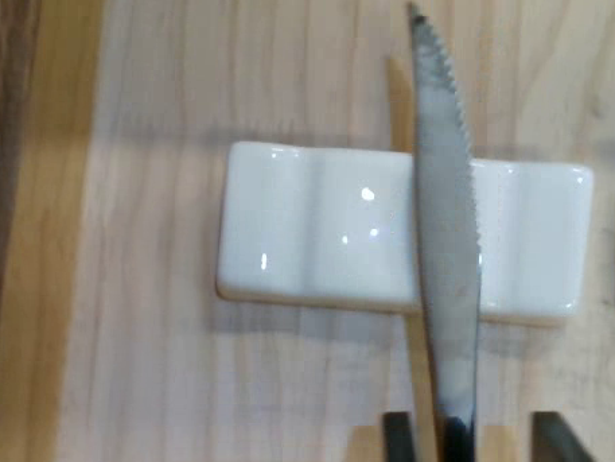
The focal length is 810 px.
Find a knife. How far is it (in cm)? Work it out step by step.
Pixel: (447, 217)
Edge pixels: (420, 286), (479, 282)
Apparent size = sqrt((479 - 420)^2 + (286 - 282)^2) = 59 px
True size: about 1.7 cm
Depth = focal length * true size / apparent size = 810 * 1.7 / 59 = 23.3 cm
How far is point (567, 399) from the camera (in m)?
0.238
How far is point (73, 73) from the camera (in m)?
0.264
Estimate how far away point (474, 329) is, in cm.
23.5
